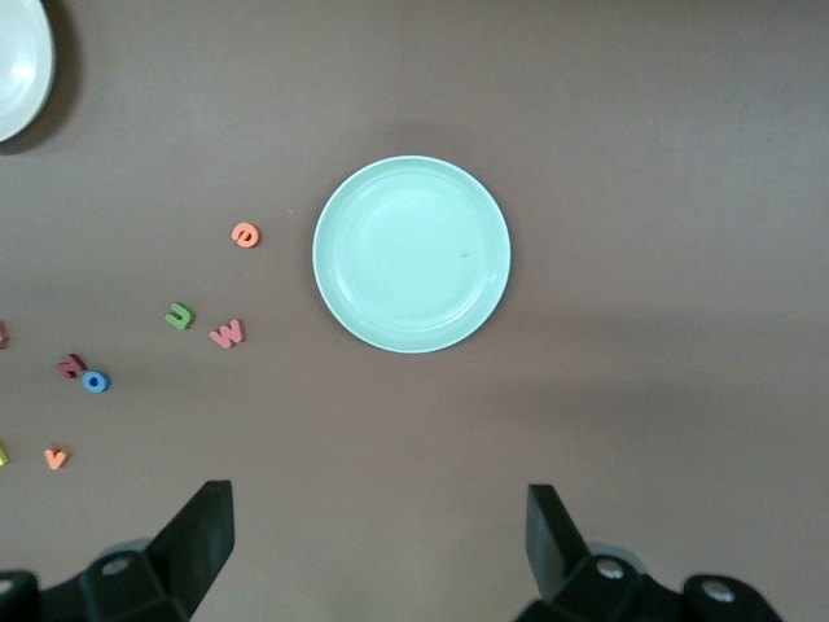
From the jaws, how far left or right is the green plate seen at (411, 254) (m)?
right 0.007 m
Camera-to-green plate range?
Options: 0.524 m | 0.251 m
0.524 m
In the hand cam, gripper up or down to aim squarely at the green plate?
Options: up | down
up
